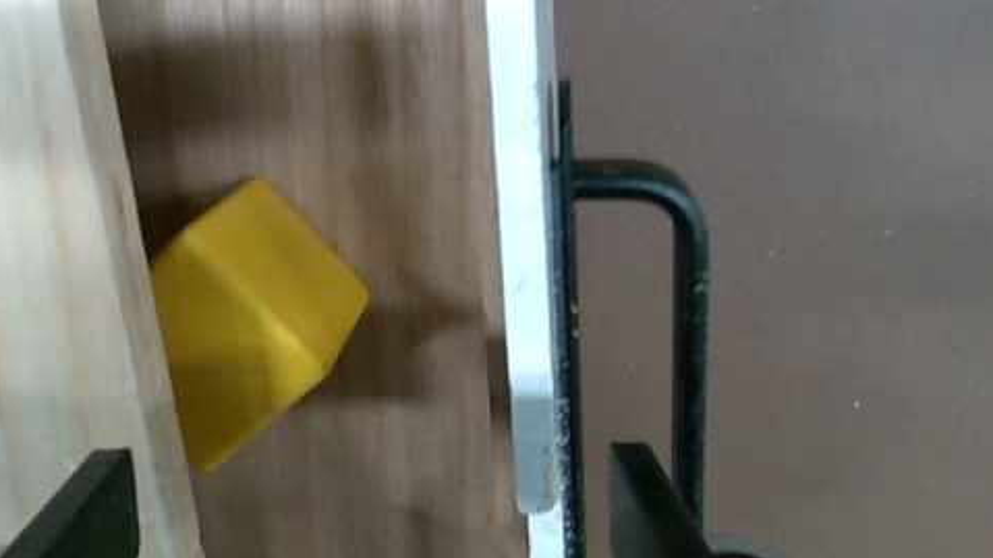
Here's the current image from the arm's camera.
**How far do the arm's fingertips sit from the block @ x=251, y=320? (in mm)**
42

**Check the distance from my fingertips to the black handle @ x=685, y=289. (in mm)**
77

